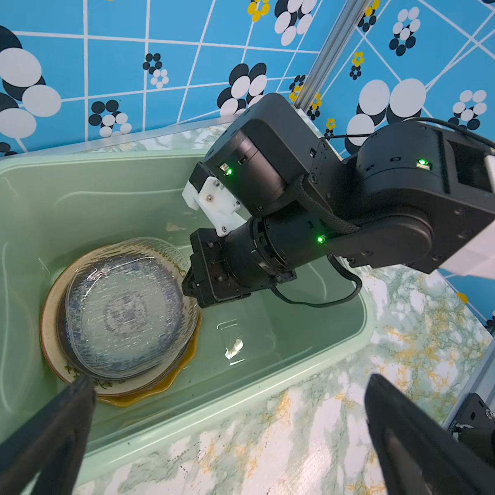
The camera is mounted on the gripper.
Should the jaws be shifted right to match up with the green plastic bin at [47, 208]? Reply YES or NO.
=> NO
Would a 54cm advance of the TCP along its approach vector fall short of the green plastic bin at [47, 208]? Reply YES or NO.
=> NO
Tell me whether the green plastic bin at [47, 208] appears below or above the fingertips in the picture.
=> above
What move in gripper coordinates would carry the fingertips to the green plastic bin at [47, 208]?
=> left 19.6cm, then down 2.8cm, then forward 22.2cm
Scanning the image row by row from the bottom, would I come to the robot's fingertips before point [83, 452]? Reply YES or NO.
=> NO
